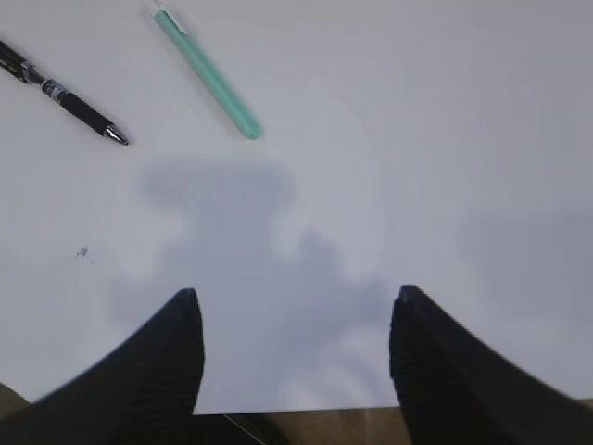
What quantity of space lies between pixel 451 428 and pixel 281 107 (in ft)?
0.852

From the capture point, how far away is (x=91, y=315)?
0.278m

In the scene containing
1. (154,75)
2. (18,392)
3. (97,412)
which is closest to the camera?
(97,412)

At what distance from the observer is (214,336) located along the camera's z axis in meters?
0.273

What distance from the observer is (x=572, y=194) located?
0.965 feet

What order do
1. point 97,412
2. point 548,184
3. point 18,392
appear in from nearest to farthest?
point 97,412
point 18,392
point 548,184

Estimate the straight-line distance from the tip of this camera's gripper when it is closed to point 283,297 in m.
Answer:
0.161

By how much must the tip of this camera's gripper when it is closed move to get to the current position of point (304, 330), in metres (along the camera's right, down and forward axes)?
(0.005, 0.050, 0.153)

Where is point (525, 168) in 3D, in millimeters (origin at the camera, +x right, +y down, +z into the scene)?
(148, -24, 299)

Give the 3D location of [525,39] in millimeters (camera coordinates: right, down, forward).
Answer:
(161, -117, 325)

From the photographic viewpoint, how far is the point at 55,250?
289 millimetres

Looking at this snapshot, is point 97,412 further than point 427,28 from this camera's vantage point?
No

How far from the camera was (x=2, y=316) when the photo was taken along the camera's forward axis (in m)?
0.279

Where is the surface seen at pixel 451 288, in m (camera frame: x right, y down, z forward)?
(0.094, 0.051, 0.279)

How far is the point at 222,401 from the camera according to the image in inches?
10.38

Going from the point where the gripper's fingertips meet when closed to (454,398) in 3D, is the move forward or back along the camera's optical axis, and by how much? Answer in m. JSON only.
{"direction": "back", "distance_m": 0.042}

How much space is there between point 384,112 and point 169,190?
154 millimetres

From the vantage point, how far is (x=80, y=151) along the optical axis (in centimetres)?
30.7

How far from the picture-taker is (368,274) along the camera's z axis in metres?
0.282

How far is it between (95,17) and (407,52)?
227mm

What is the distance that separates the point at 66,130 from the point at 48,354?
0.145 metres

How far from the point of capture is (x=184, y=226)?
0.958 feet

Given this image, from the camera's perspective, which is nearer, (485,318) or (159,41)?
(485,318)

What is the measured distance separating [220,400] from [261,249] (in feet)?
0.297

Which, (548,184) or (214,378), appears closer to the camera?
(214,378)

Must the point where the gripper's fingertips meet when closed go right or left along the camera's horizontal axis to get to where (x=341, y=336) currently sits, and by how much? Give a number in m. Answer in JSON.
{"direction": "right", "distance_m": 0.027}

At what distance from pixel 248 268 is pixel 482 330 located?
145 mm
